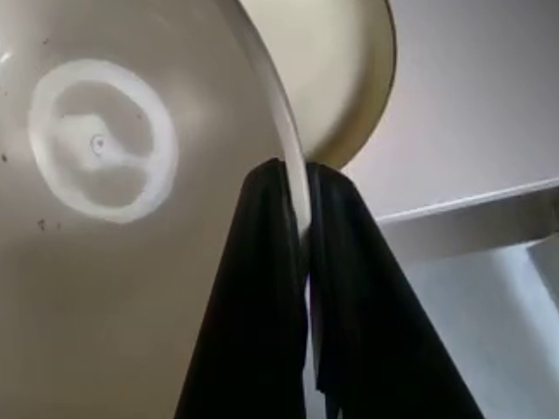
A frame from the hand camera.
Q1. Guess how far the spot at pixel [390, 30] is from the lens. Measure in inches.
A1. About 10.8 inches.

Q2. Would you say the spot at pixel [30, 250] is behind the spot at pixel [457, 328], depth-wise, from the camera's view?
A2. No.

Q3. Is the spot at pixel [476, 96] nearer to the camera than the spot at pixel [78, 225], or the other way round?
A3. The spot at pixel [78, 225].

